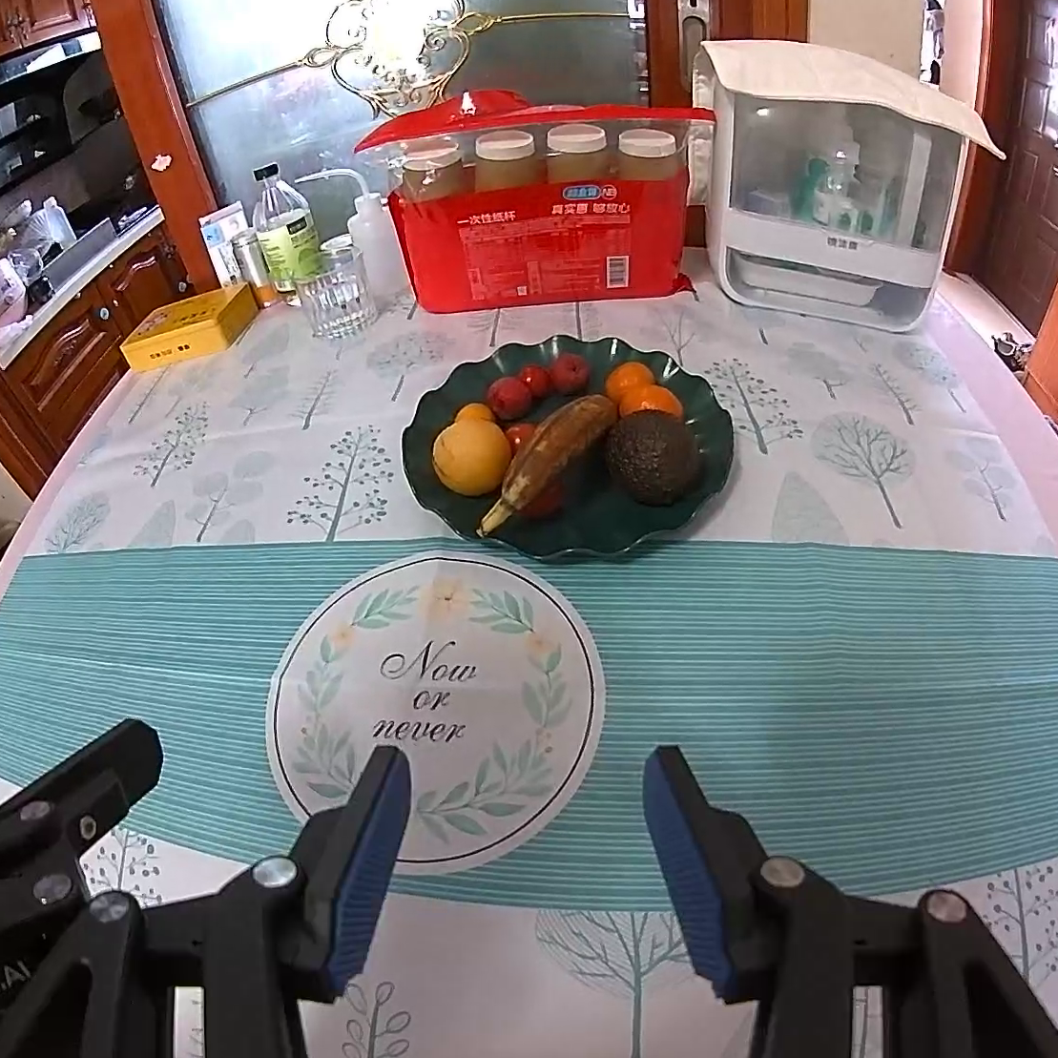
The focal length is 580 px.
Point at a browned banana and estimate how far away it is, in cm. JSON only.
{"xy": [553, 453], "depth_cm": 33.3}
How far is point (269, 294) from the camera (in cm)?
64.5
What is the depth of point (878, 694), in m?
0.300
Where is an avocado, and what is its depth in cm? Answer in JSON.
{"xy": [653, 458], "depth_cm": 34.5}
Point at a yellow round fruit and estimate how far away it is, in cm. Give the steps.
Position in the image: (469, 458)
Endpoints: (446, 485), (499, 425)
Size in pixels = √((499 − 446)² + (485 − 425)²) = 80 px
Real size ≈ 5.4 cm
Distance = focal length × real size ÷ size in pixels = 580 × 5.4 ÷ 80 = 39.1 cm
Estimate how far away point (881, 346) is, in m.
0.486
